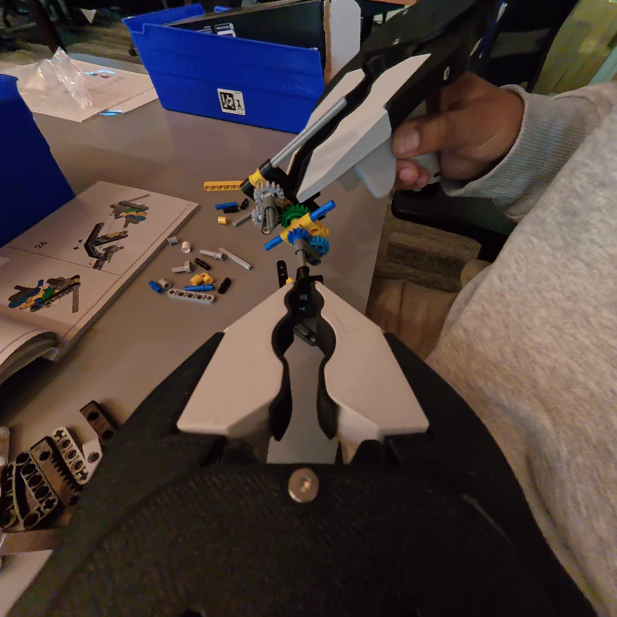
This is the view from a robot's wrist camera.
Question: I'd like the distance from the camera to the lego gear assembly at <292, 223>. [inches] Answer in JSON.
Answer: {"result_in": 6.3}

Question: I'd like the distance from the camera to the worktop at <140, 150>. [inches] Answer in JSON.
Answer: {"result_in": 14.0}

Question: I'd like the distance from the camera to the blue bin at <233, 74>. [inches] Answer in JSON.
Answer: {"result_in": 14.4}

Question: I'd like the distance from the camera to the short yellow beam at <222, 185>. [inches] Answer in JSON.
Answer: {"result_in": 12.2}

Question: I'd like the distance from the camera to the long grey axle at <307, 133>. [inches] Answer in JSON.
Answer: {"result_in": 5.7}

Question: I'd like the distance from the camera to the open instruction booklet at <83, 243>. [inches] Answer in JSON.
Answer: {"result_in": 9.5}

